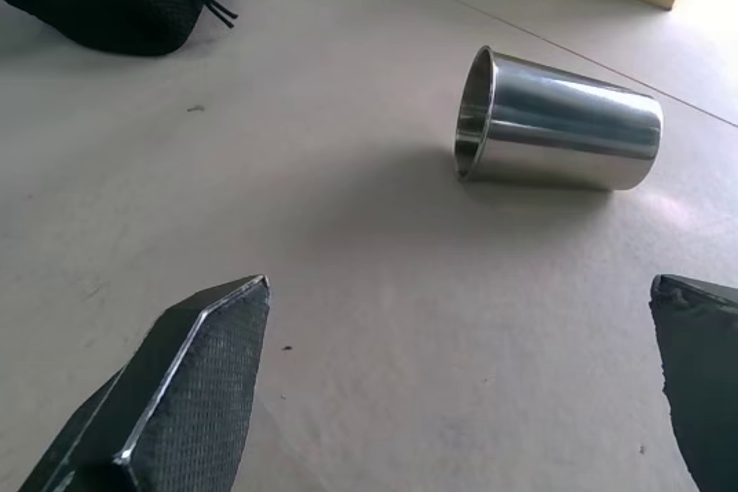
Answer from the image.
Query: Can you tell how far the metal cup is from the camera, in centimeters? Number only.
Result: 22.9
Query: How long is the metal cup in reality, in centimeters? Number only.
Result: 9.3
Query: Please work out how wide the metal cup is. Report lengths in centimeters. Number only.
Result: 5.0
